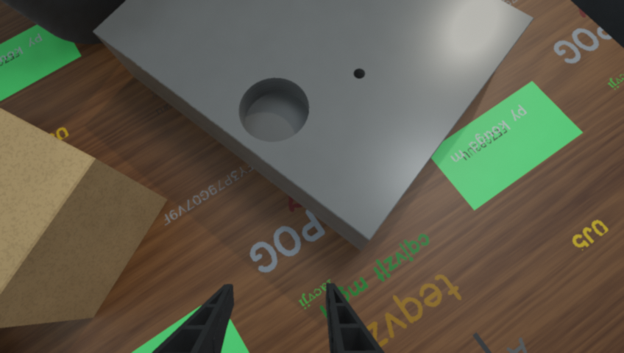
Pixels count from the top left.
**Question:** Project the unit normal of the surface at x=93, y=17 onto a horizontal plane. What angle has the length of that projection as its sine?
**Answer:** Around 82°.

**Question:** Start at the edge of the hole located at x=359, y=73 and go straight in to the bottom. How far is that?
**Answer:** Around 0.9 cm.

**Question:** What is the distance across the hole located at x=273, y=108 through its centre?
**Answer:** Around 3.7 cm.

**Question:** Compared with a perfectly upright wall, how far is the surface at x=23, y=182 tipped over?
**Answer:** Around 90°.

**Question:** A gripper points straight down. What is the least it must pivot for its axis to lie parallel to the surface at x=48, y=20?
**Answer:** Around 9°.

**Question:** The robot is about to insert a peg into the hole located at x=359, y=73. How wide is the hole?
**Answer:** Around 0.6 cm.

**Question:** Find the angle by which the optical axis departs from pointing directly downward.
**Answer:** Around 17°.

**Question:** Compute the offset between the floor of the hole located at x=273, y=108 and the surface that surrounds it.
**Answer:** Around 1.6 cm.

